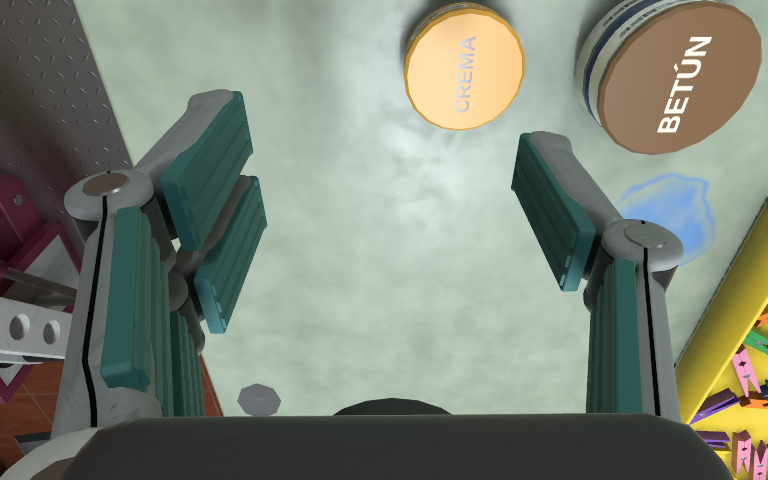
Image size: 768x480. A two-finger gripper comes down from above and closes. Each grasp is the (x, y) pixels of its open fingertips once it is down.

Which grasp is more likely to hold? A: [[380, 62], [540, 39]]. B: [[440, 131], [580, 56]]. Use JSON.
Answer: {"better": "A", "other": "slips"}

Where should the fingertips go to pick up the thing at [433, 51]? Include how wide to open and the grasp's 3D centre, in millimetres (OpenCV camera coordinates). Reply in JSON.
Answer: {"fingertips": [[390, 100], [534, 24]], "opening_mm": 84, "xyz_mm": [40, -95, 259]}

